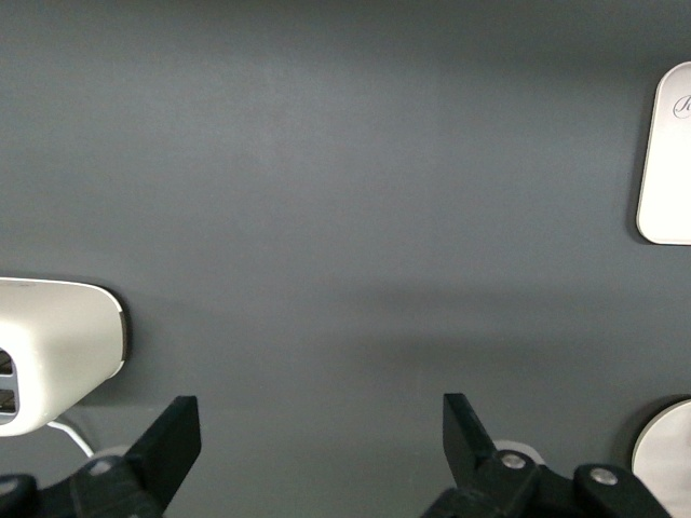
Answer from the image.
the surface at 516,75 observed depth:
0.512 m
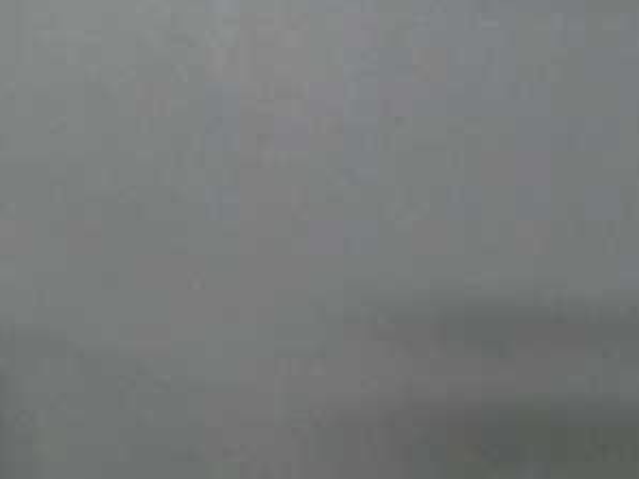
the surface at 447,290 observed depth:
0.550 m
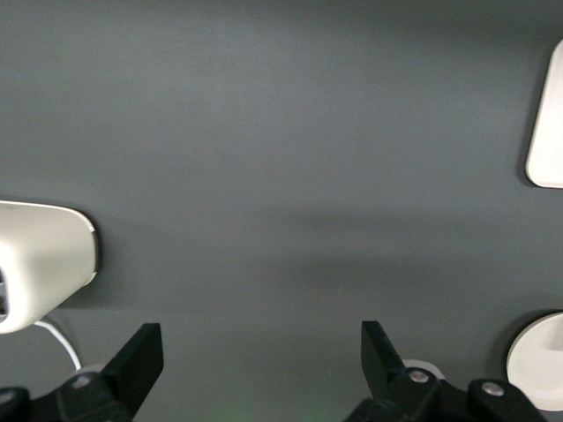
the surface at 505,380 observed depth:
0.622 m
